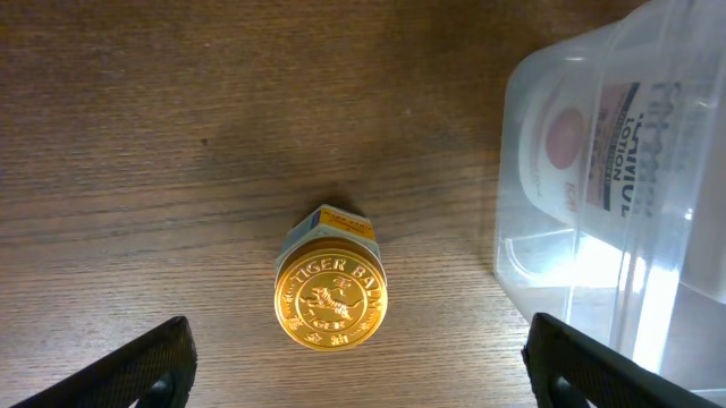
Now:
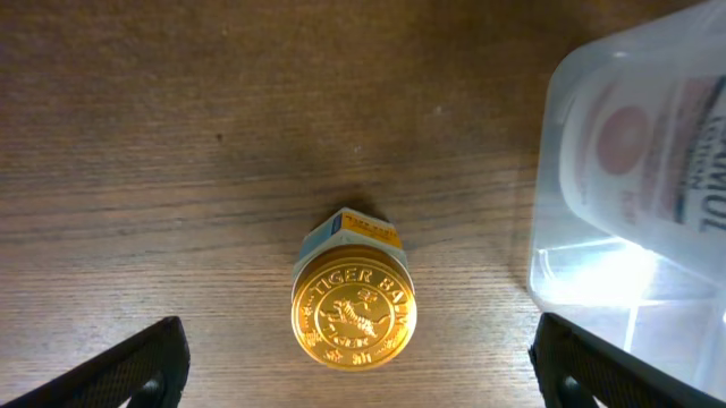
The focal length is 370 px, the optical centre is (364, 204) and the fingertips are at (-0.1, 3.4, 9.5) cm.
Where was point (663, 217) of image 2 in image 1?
[595, 204]
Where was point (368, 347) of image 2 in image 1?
[344, 329]
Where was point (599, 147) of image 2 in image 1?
[548, 144]
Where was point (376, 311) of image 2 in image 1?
[350, 296]
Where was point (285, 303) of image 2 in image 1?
[271, 295]
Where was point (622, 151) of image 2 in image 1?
[564, 147]
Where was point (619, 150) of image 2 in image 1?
[562, 146]
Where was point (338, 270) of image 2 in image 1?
[315, 260]
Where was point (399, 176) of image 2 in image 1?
[374, 174]
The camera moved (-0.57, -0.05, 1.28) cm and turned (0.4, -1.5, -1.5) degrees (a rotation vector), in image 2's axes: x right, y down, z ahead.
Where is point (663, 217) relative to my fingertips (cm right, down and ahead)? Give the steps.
In image 1: (595, 204)
Lens distortion: small
Without the rotation = (595, 204) rotated by (-0.4, 1.5, 1.5) degrees = (609, 213)
Shift in x = 609 - 663 = -54 px
Pixels from centre = 609 - 364 = 245 px
Depth = (focal length * move right - pixels from centre * move ahead) / shift = (370 * (-0.57) - 245 * 1.28) / (-54) = (-210.9 - 313.6) / (-54) = -524.5 / (-54) = 9.7 cm
Right of the camera ~ 8.0 cm
Down from the camera ~ 0.3 cm
Offset = (right, down, depth) - fingertips = (8.0, 0.3, 9.7) - (-0.1, 3.4, 9.5) = (8.1, -3.1, 0.2) cm
Between the fingers? no
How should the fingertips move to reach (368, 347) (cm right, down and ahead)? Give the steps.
In image 1: (344, 329)
Lens distortion: small
Without the rotation = (344, 329) rotated by (-0.4, 1.5, 1.5) degrees = (350, 331)
Shift in x = 350 - 368 = -18 px
Pixels from centre = 350 - 364 = -14 px
Depth = (focal length * move right - pixels from centre * move ahead) / shift = (370 * (-0.57) - (-14) * 1.28) / (-18) = (-210.9 - (-17.92)) / (-18) = -192.98 / (-18) = 10.7 cm
Right of the camera = (x - centre x) * depth / focal length = (368 - 364) * 10.7 / 370 = 0.1 cm
Down from the camera = (y - centre y) * depth / focal length = (347 - 204) * 10.7 / 370 = 4.1 cm
Offset = (right, down, depth) - fingertips = (0.1, 4.1, 10.7) - (-0.1, 3.4, 9.5) = (0.2, 0.7, 1.2) cm
Between the fingers? maybe
